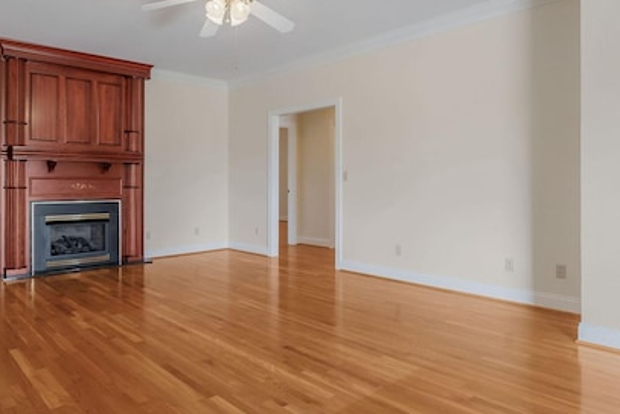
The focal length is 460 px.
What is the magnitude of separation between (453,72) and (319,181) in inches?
146

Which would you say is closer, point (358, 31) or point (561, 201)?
point (561, 201)

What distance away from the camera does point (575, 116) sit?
12.4ft

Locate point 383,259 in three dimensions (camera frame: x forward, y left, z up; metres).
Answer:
(5.15, -0.79, -0.57)

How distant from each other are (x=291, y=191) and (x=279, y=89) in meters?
2.24

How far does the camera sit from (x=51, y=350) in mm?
2822

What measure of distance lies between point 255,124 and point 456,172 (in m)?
3.23

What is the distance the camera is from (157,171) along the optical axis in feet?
20.8

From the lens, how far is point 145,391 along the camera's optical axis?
2318mm

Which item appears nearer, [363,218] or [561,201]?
[561,201]

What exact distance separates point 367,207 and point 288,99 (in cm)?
194

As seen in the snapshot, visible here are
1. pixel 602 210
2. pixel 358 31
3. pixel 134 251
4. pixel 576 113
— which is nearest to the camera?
pixel 602 210

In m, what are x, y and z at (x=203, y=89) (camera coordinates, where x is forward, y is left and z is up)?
(6.81, 1.65, 1.82)

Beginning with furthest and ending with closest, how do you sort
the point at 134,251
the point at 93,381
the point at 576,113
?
1. the point at 134,251
2. the point at 576,113
3. the point at 93,381

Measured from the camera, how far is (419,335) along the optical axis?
329 cm

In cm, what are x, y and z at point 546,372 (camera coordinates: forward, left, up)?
(273, -132, -92)

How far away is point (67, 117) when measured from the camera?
205 inches

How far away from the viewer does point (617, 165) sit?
3035 millimetres

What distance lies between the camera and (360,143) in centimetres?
530

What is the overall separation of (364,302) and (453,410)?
1.91 m

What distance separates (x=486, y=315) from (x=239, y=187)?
13.8 feet

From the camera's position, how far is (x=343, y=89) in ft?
17.8

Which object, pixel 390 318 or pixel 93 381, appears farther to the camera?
pixel 390 318
